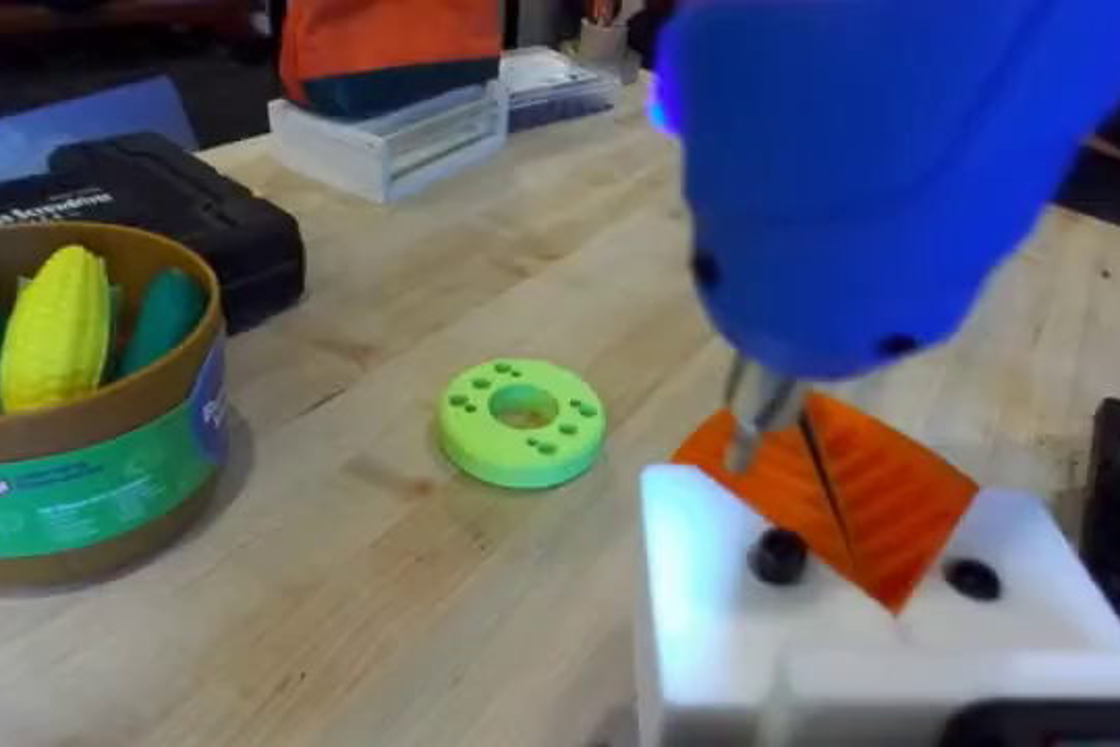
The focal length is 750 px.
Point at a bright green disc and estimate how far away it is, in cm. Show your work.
Location: (519, 407)
Opposite edges: (438, 423), (604, 423)
Size in pixels = 604 - 438 = 166 px
Actual size: about 8.7 cm
Depth = focal length * actual size / size in pixels = 750 * 8.7 / 166 = 39.3 cm
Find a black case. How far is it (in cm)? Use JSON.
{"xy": [127, 179], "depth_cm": 45.3}
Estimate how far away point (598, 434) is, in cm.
39.7
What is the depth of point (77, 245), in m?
0.305
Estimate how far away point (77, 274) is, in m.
0.298
